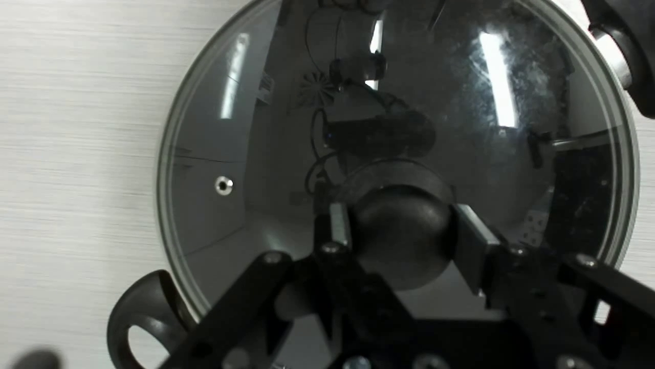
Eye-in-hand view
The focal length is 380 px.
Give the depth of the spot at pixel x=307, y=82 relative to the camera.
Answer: 194 millimetres
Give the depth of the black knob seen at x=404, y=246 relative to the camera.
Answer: 149 millimetres
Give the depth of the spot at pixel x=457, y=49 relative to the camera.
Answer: 186 millimetres
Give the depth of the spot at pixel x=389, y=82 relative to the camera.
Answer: 191 millimetres
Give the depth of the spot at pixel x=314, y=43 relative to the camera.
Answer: 189 millimetres
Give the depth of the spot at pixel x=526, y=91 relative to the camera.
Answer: 188 millimetres
